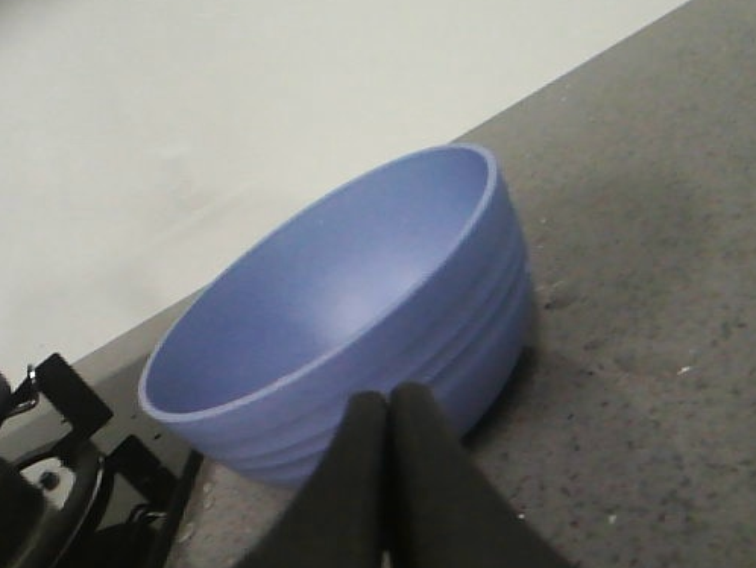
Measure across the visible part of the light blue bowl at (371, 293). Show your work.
Physical size ≈ 13.7 cm
Opposite edges: (138, 392), (526, 263)
Apparent size = √((526 − 138)² + (392 − 263)²) = 409 px
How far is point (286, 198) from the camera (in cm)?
60.2
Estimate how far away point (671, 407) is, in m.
0.215
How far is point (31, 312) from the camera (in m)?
0.638
